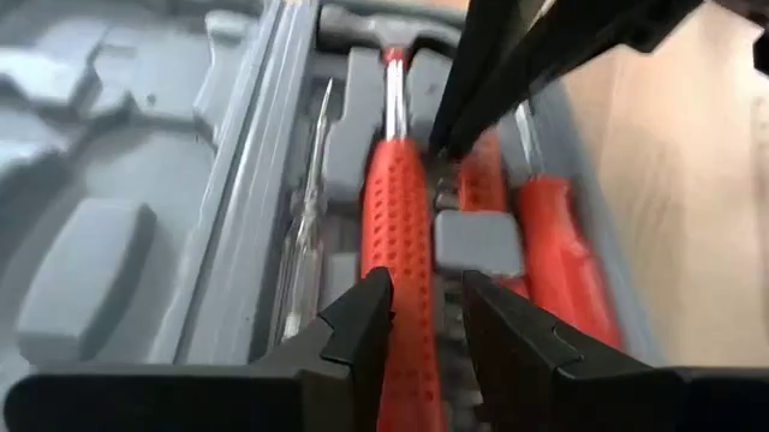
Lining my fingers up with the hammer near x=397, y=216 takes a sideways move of 0.007 meters left.
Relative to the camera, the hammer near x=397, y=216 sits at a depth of 0.128 meters.
